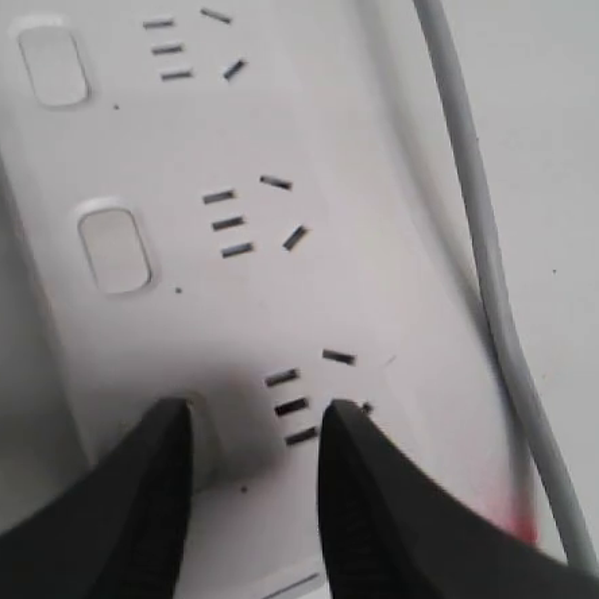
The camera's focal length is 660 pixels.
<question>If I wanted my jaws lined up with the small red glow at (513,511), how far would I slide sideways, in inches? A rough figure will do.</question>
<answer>right: 3 inches</answer>
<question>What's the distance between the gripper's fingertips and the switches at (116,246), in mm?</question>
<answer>roughly 55 millimetres</answer>
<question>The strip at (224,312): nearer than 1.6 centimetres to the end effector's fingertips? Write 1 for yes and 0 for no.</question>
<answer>0</answer>
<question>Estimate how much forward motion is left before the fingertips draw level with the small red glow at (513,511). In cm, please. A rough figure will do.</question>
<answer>roughly 5 centimetres</answer>
